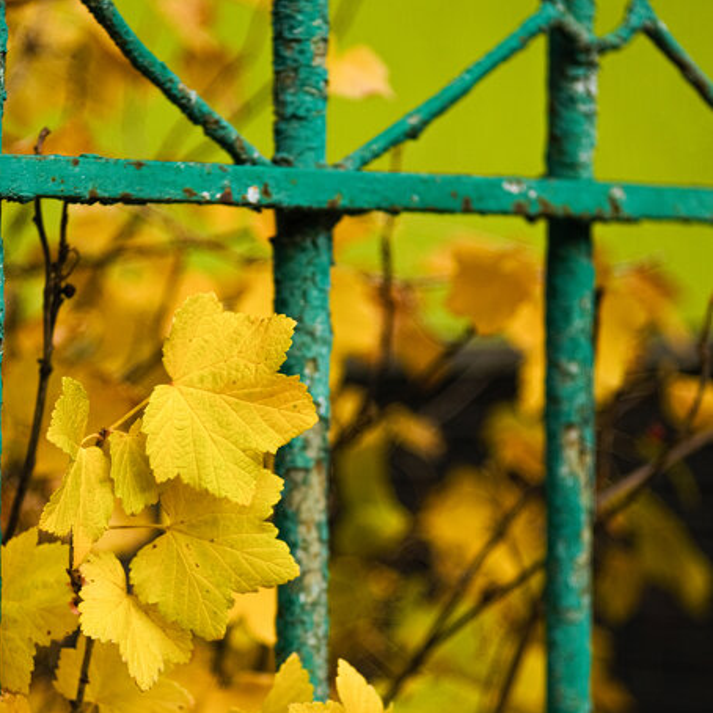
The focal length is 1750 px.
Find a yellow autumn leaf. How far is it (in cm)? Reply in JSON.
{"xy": [223, 399], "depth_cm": 66.8}
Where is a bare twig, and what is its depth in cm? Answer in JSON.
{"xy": [49, 329], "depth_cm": 75.1}
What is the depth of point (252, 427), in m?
0.66
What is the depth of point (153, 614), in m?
0.67
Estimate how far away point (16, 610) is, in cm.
69.6
